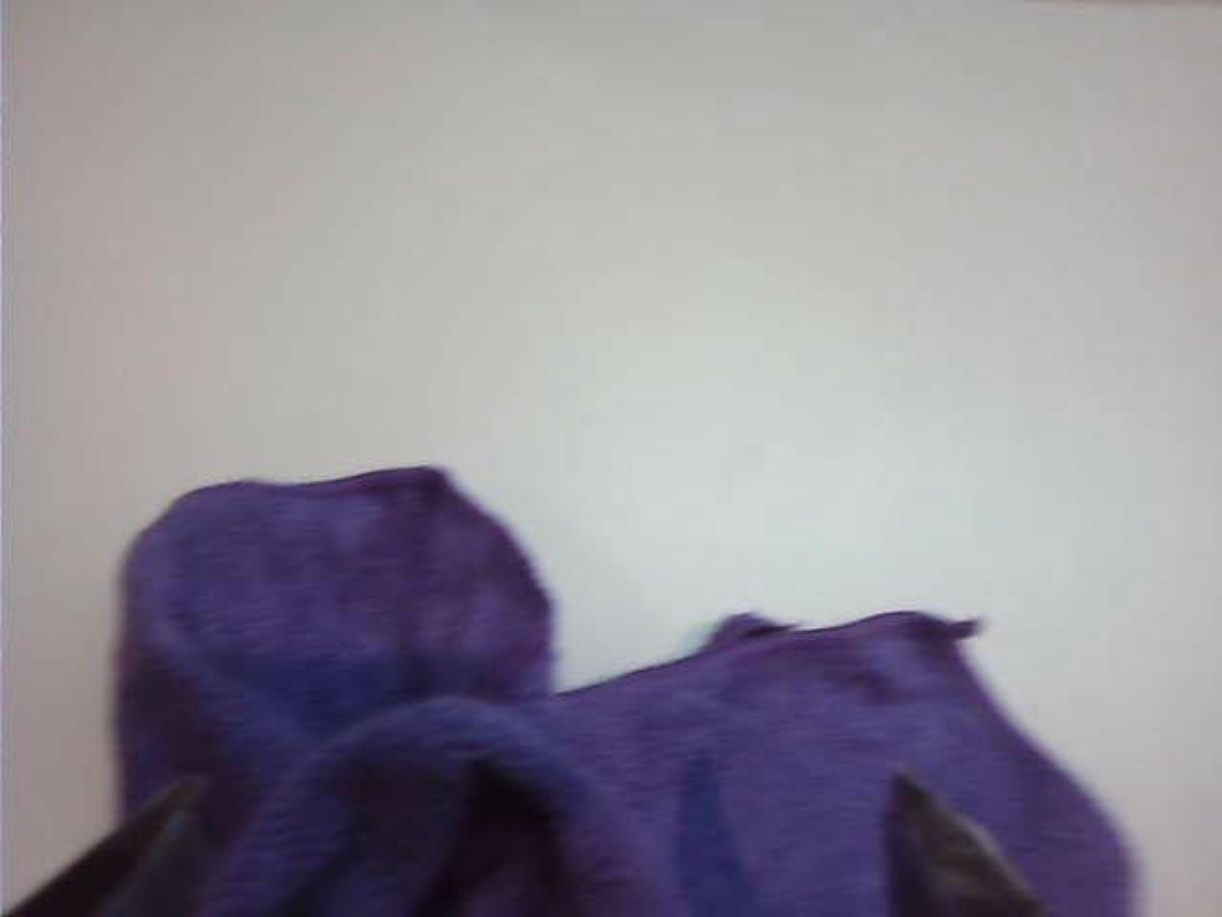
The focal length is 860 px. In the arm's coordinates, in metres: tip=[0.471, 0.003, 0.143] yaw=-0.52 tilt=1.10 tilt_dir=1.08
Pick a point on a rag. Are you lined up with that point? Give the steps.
Rag: pixel (631, 746)
Where the gripper would land if lowered straight down: (577, 870)
Offset right in the picture ~ 0.006 m
Offset up in the picture ~ 0.025 m
Picture right, in the arm's axes = (cos(yaw), sin(yaw)) = (cos(-0.52), sin(-0.52)) = (0.868, -0.497)
Picture up, in the arm's axes = (-sin(yaw), cos(yaw)) = (0.497, 0.868)
Move = offset right * picture right + offset up * picture up = 0.006 * (0.868, -0.497) + 0.025 * (0.497, 0.868) = (0.018, 0.019) m
New position = tip + move = (0.471, 0.003) + (0.018, 0.019) = (0.489, 0.022) m
Distance to move = sqrt(0.018**2 + 0.019**2) = 0.026 m
Lined up (within 0.02 m)? 0.026 >= 0.02, so no
